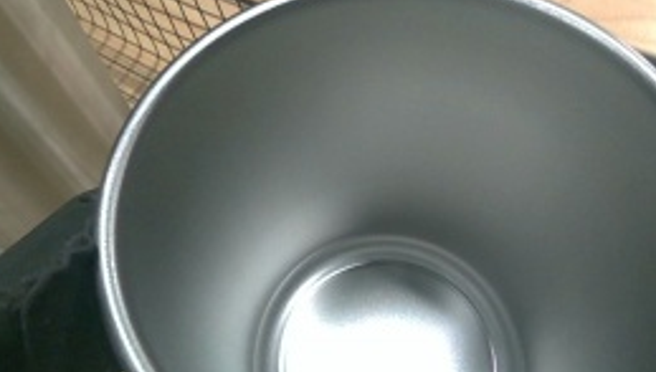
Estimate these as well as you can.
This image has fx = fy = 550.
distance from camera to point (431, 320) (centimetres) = 12
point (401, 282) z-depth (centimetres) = 12
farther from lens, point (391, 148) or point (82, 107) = point (82, 107)
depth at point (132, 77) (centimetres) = 30
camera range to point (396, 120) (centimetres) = 10
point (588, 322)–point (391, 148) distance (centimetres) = 4
